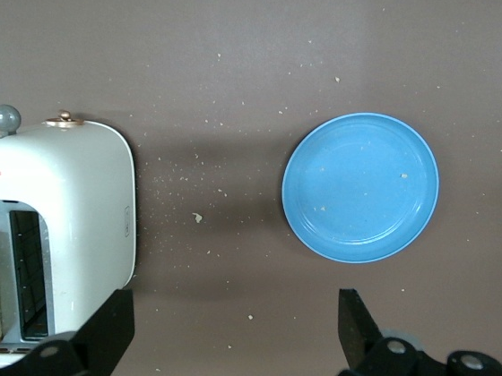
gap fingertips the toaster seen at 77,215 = 21 cm
